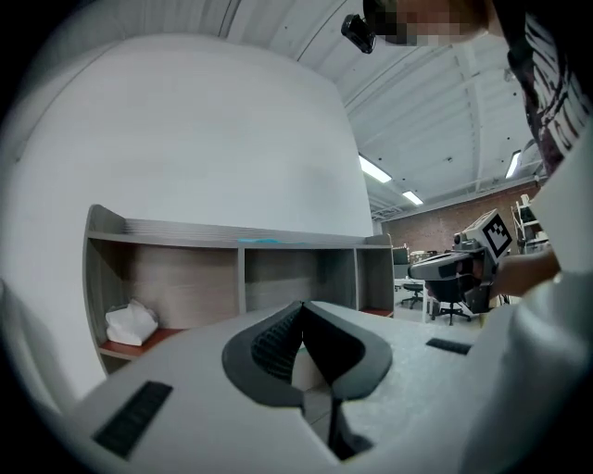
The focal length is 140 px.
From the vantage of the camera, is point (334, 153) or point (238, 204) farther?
point (334, 153)

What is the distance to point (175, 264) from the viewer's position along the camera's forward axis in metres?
0.270

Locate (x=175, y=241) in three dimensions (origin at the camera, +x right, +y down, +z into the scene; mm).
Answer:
(-200, 10, 185)

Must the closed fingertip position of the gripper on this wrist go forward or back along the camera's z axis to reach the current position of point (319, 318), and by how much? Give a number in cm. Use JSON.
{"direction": "back", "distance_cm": 2.7}

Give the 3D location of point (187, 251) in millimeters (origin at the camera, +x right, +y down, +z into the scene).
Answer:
(-272, 41, 290)

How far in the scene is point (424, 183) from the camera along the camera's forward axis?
278.0 centimetres

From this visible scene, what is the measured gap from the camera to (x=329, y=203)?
1.804ft

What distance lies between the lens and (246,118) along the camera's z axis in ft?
1.375

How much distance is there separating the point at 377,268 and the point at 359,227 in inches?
8.03

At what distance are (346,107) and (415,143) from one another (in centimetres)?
139.5

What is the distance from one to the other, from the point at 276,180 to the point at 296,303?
0.418 meters

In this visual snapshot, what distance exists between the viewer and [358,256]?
1.924 feet

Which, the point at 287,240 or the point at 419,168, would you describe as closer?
the point at 287,240

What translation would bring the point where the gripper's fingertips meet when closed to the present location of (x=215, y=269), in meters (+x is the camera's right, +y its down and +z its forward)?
(-0.218, 0.035, 0.208)

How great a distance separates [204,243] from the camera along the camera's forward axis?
8.20 inches

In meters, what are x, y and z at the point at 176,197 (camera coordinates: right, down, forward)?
(-0.312, -0.096, 0.285)

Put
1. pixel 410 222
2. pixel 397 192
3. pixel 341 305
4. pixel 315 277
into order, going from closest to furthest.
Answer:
pixel 341 305
pixel 315 277
pixel 397 192
pixel 410 222

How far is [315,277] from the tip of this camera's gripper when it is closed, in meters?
0.367

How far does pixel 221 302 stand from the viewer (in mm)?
310

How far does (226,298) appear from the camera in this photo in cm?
31.8

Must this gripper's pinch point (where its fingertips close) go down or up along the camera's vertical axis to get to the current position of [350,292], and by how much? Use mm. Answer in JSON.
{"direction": "down", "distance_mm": 117}

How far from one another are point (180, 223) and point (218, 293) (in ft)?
0.643

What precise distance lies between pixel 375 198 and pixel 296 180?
13.342 feet

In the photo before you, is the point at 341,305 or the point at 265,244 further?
the point at 341,305

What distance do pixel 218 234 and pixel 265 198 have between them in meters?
0.175

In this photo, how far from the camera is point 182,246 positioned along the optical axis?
201 millimetres

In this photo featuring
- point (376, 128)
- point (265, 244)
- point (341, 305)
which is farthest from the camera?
point (376, 128)
